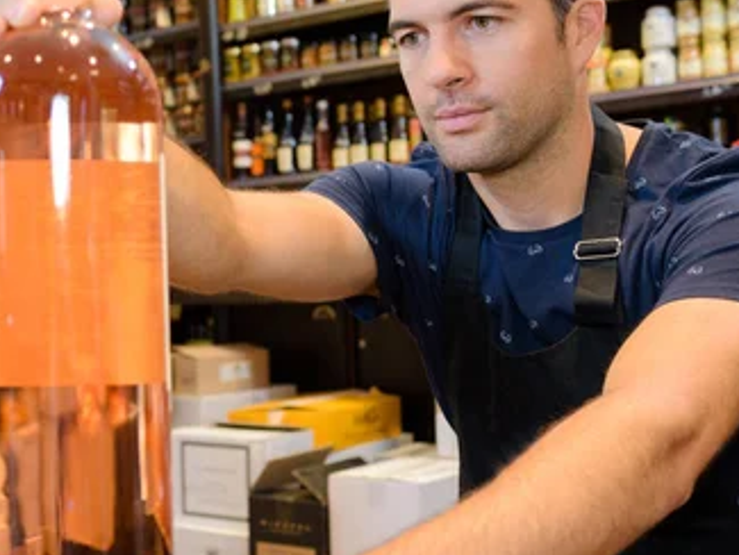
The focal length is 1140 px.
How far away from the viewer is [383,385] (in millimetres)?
3900

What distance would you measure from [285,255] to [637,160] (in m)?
0.45

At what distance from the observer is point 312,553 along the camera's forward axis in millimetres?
2838

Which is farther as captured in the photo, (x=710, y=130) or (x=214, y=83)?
(x=214, y=83)

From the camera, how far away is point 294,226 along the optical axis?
1464 millimetres

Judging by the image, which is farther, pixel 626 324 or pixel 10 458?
pixel 626 324

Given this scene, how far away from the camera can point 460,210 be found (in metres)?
1.57

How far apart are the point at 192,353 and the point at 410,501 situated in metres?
1.20

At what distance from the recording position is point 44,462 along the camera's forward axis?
55 centimetres

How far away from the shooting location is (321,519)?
2824mm

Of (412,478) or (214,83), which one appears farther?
(214,83)

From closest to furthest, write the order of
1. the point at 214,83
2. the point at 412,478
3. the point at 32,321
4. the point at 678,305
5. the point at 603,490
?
the point at 32,321 < the point at 603,490 < the point at 678,305 < the point at 412,478 < the point at 214,83

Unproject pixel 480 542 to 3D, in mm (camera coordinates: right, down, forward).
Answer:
(64, 153, 661)

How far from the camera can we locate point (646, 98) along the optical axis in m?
3.34

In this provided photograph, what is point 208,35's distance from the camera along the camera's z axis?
13.7ft

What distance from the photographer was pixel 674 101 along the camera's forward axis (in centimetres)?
331

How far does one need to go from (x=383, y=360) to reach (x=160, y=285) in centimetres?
334

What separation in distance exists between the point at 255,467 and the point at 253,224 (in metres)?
1.75

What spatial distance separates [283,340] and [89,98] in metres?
3.65

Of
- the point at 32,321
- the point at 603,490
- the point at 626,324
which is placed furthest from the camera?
the point at 626,324

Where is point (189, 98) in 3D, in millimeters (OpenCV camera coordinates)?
(-700, -697, 4399)

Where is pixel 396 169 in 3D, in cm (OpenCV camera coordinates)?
(4, -16, 166)

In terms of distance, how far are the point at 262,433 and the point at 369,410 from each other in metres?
0.45
